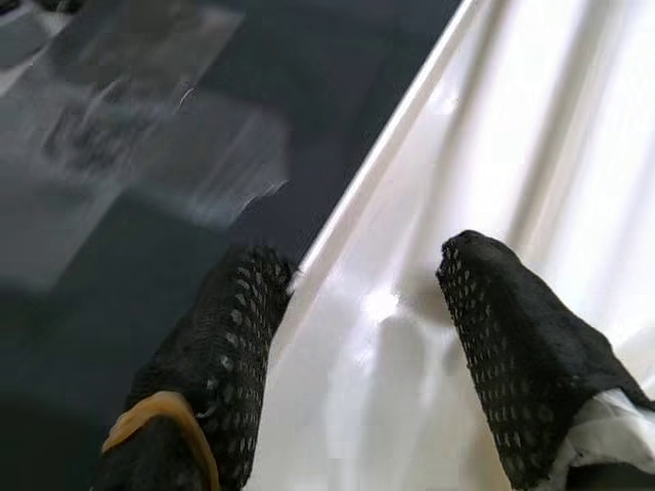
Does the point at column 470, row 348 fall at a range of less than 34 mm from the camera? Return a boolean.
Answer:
False
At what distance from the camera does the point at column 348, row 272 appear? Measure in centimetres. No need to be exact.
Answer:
12
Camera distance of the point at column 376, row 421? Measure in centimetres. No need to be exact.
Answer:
11
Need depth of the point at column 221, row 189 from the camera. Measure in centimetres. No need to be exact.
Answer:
14
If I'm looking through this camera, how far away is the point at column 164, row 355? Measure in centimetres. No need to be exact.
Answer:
6
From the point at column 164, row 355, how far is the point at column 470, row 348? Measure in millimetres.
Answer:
59
